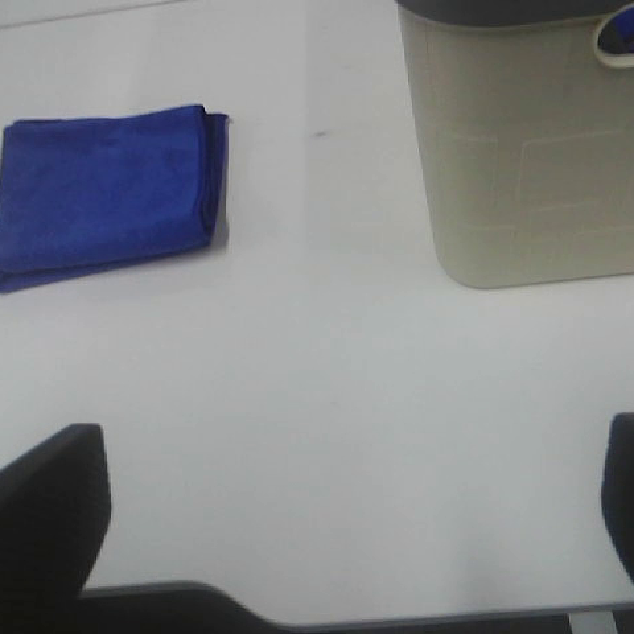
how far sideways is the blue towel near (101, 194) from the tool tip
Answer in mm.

left by 172 mm

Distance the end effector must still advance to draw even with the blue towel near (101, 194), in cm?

37.5 cm

